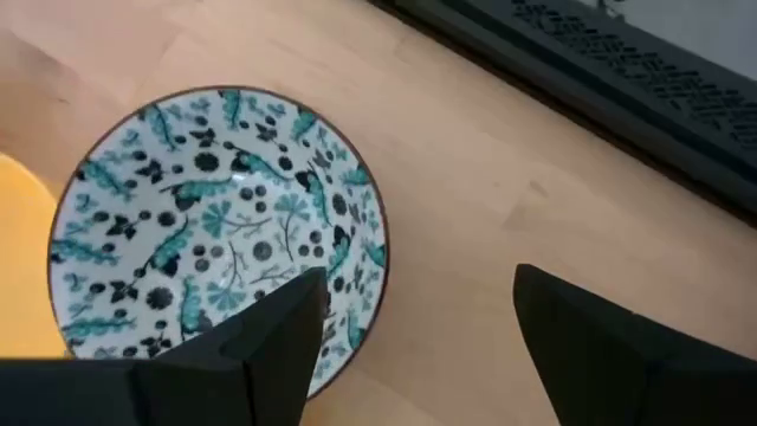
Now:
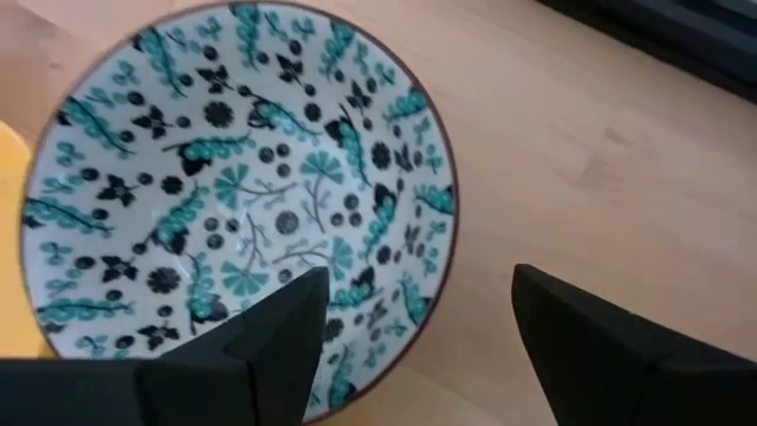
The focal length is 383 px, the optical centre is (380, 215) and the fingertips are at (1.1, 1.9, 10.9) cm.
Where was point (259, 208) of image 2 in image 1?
[239, 238]
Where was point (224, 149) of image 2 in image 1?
[210, 189]
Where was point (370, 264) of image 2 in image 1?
[328, 290]
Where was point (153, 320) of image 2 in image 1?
[151, 332]
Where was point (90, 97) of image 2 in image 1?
[103, 158]
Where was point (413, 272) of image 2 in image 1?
[355, 306]
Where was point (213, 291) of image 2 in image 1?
[200, 307]
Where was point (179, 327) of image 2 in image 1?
[172, 338]
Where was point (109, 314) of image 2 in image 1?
[117, 329]
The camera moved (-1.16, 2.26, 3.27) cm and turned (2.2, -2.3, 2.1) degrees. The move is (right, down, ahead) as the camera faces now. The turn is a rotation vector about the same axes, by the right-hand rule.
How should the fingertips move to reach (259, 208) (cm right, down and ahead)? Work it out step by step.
Same point in image 1: (239, 238)
Lens distortion: small
Without the rotation = (239, 238) rotated by (-2.2, 2.3, -2.1) degrees = (257, 257)
Shift in y = 257 - 208 = 49 px
Pixels from centre = 257 - 215 = 42 px
Depth = (focal length * move down - pixels from centre * move ahead) / shift = (383 * 2.26 - 42 * 3.27) / 49 = (865.58 - 137.34) / 49 = 728.24 / 49 = 14.9 cm
Right of the camera = (x - centre x) * depth / focal length = (259 - 380) * 14.9 / 383 = -4.7 cm
Down from the camera = (y - centre y) * depth / focal length = (208 - 215) * 14.9 / 383 = -0.3 cm
Offset = (right, down, depth) - fingertips = (-4.7, -0.3, 14.9) - (1.1, 1.9, 10.9) = (-5.8, -2.2, 4.0) cm
Between the fingers? no
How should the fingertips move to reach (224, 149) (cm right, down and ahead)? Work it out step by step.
Same point in image 1: (210, 189)
Lens distortion: small
Without the rotation = (210, 189) rotated by (-2.2, 2.3, -2.1) degrees = (228, 210)
Shift in y = 210 - 149 = 61 px
Pixels from centre = 210 - 215 = -5 px
Depth = (focal length * move down - pixels from centre * move ahead) / shift = (383 * 2.26 - (-5) * 3.27) / 61 = (865.58 - (-16.35)) / 61 = 881.93 / 61 = 14.5 cm
Right of the camera = (x - centre x) * depth / focal length = (224 - 380) * 14.5 / 383 = -5.9 cm
Down from the camera = (y - centre y) * depth / focal length = (149 - 215) * 14.5 / 383 = -2.5 cm
Offset = (right, down, depth) - fingertips = (-5.9, -2.5, 14.5) - (1.1, 1.9, 10.9) = (-7.0, -4.4, 3.6) cm
Between the fingers? no
